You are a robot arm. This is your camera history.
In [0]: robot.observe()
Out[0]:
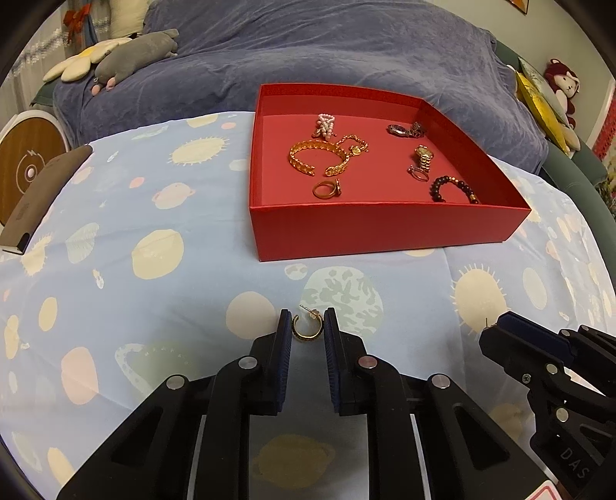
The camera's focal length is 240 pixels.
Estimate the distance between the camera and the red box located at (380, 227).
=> The distance between the lens and the red box located at (380, 227) is 141 millimeters.
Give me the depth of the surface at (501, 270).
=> As far as I can tell, the surface at (501, 270) is 169 millimeters from the camera.
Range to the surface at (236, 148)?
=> Measured from the camera, the surface at (236, 148) is 230 millimeters away.
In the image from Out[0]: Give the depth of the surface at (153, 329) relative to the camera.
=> In camera coordinates, the surface at (153, 329) has a depth of 121 millimeters.
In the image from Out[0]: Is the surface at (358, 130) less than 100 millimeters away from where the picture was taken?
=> no
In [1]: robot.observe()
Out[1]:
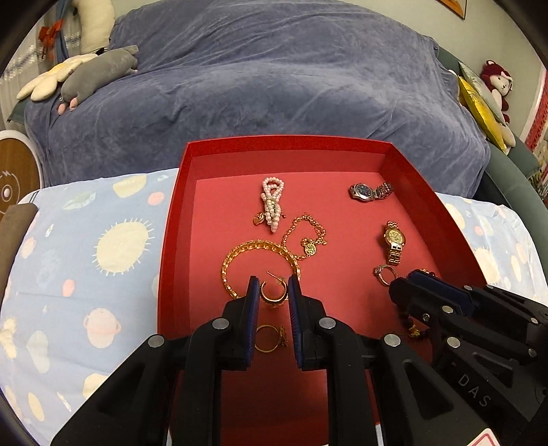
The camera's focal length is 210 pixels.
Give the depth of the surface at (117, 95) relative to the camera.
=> The estimated depth of the surface at (117, 95) from the camera is 466 millimeters.
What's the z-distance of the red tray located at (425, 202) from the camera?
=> From the viewpoint of this photo, the red tray located at (425, 202) is 183 millimeters away.
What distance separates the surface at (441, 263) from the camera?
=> The distance between the camera and the surface at (441, 263) comes out to 166 millimeters.
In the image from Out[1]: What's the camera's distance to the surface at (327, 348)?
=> Measured from the camera, the surface at (327, 348) is 68 millimeters away.
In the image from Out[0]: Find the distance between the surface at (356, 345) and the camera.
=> Relative to the camera, the surface at (356, 345) sits at a depth of 88 millimeters.
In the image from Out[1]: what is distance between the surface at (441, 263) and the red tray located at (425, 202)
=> Measured in 3D, the distance from the surface at (441, 263) to the red tray located at (425, 202) is 67 millimeters.
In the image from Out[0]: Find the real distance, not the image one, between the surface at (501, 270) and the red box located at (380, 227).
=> The actual distance between the surface at (501, 270) and the red box located at (380, 227) is close to 141 millimeters.
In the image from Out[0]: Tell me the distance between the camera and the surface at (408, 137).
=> The surface at (408, 137) sits 279 millimeters from the camera.
